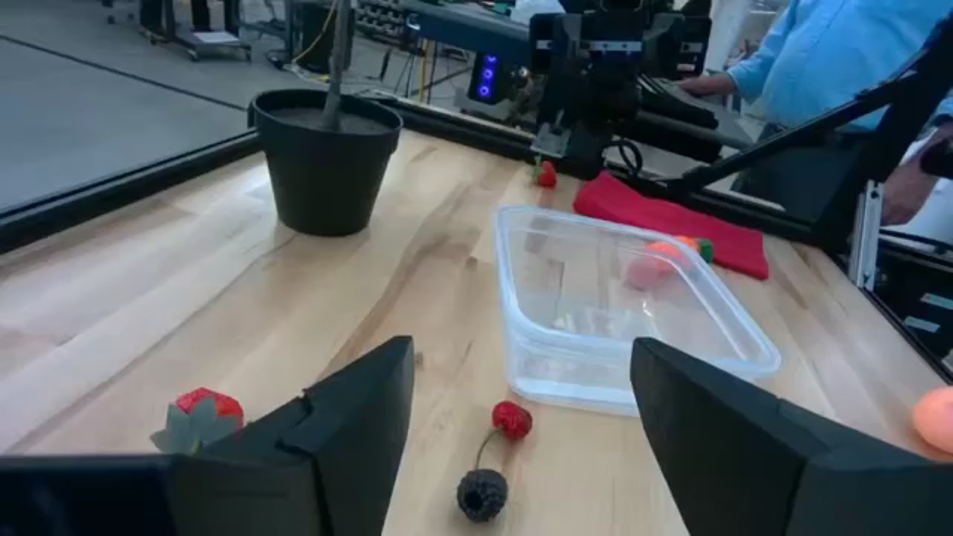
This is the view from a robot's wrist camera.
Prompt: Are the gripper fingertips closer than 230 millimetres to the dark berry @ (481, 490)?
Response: Yep.

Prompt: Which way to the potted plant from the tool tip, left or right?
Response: Left.

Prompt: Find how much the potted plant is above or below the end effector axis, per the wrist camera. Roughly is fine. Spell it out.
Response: Thirty-two millimetres up.

